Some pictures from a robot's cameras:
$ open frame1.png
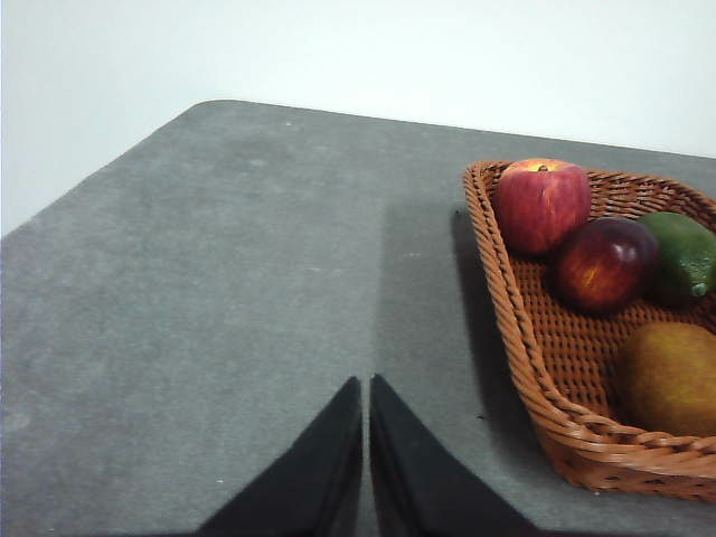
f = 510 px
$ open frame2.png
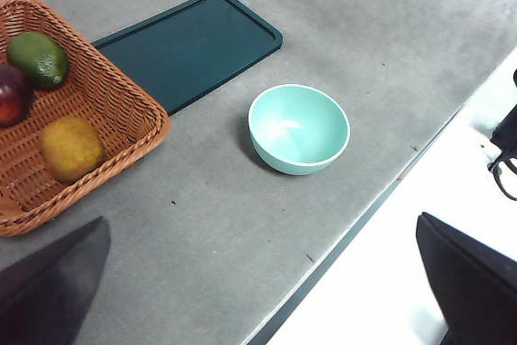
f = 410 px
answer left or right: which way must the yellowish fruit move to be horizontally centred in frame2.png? right
